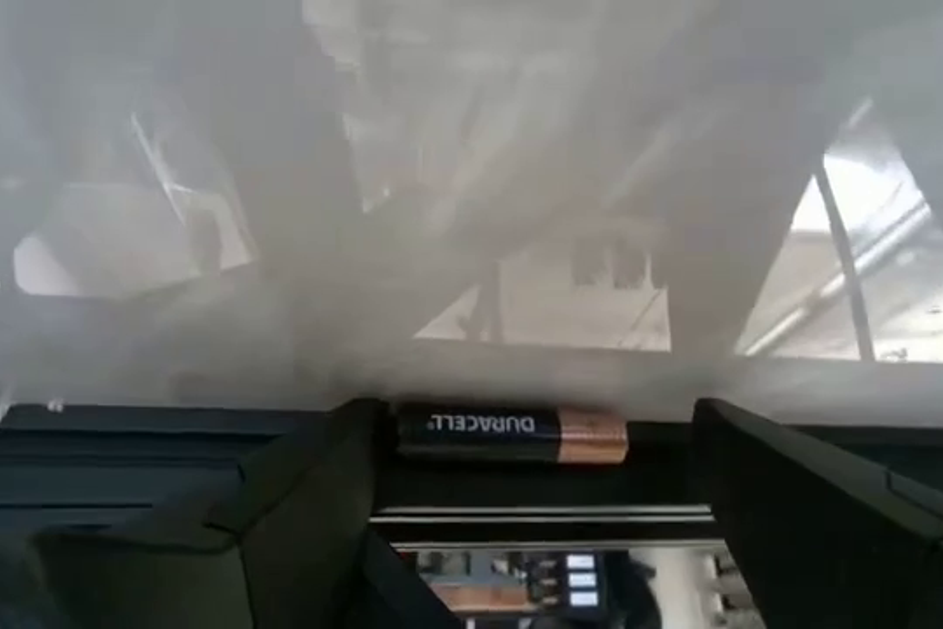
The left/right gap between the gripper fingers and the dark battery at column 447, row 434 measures 0.5 in to the left.
